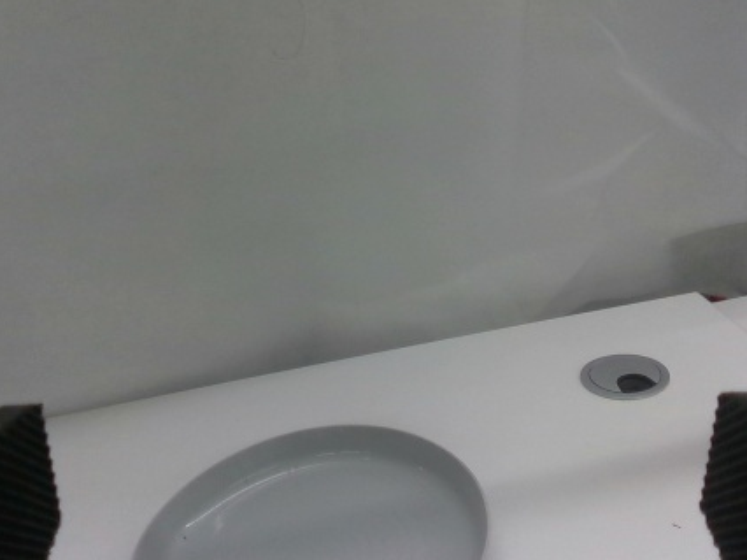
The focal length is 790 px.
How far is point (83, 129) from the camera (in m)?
0.557
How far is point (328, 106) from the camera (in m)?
0.577
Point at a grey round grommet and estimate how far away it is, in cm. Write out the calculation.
Location: (625, 376)
Endpoints: (581, 377), (668, 377)
Apparent span = 668 - 581 = 87 px
Real span: about 5.6 cm
Distance = focal length * real span / apparent span = 790 * 5.6 / 87 = 50.9 cm
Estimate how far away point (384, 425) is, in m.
0.525
